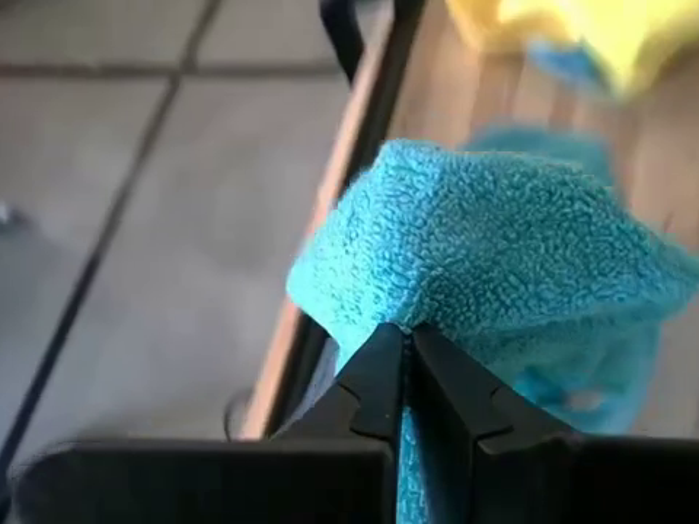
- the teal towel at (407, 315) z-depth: 10.9 centimetres.
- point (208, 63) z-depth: 197.6 centimetres.
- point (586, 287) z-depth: 12.0 centimetres.
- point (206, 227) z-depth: 161.0 centimetres.
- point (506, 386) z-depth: 7.2 centimetres.
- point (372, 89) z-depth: 38.6 centimetres.
